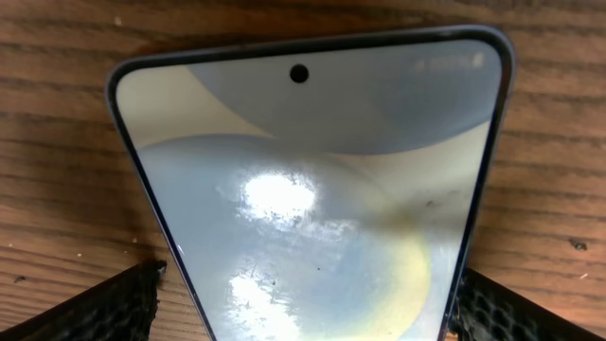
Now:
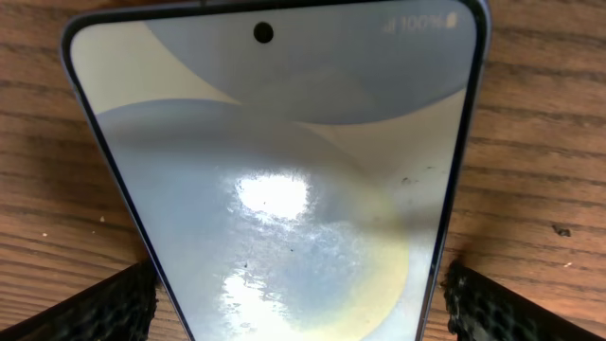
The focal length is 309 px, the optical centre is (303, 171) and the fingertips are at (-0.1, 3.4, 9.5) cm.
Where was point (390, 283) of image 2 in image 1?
[412, 298]
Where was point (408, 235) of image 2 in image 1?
[429, 250]
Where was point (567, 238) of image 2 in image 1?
[584, 251]
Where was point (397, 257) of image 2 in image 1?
[419, 275]
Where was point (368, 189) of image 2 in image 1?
[393, 211]
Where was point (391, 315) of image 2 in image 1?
[413, 327]
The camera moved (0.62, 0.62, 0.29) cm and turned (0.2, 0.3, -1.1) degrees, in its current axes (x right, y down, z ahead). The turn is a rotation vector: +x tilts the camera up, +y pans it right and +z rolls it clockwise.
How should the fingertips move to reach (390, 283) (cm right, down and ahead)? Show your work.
Same point in image 1: (412, 298)
Lens distortion: small
Without the rotation = (412, 298) rotated by (-0.2, -0.3, 1.1) degrees = (408, 301)
Shift in x = 408 − 390 = 18 px
Pixels from centre = 408 − 303 = 105 px
Depth = (focal length × move right − pixels from centre × move ahead) ÷ shift = (309 × 0.62 − 105 × 0.29) ÷ 18 = (191.58 − 30.45) ÷ 18 = 161.13 ÷ 18 = 9.0 cm
Right of the camera = (x − centre x) × depth ÷ focal length = (390 − 303) × 9.0 ÷ 309 = 2.5 cm
Down from the camera = (y − centre y) × depth ÷ focal length = (283 − 171) × 9.0 ÷ 309 = 3.3 cm
Offset = (right, down, depth) − fingertips = (2.5, 3.3, 9.0) − (-0.1, 3.4, 9.5) = (2.6, -0.1, -0.5) cm
Would closing now pinch that exact spot? maybe
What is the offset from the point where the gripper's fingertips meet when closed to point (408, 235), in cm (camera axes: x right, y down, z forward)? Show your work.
Same point in image 1: (429, 250)
Lens distortion: small
Without the rotation = (429, 250) rotated by (-0.2, -0.3, 1.1) degrees = (426, 253)
Shift in x = 426 − 408 = 18 px
Pixels from centre = 426 − 303 = 123 px
Depth = (focal length × move right − pixels from centre × move ahead) ÷ shift = (309 × 0.62 − 123 × 0.29) ÷ 18 = (191.58 − 35.67) ÷ 18 = 155.91 ÷ 18 = 8.7 cm
Right of the camera = (x − centre x) × depth ÷ focal length = (408 − 303) × 8.7 ÷ 309 = 3.0 cm
Down from the camera = (y − centre y) × depth ÷ focal length = (235 − 171) × 8.7 ÷ 309 = 1.8 cm
Offset = (right, down, depth) − fingertips = (3.0, 1.8, 8.7) − (-0.1, 3.4, 9.5) = (3.1, -1.6, -0.8) cm
Would closing now pinch that exact spot? no
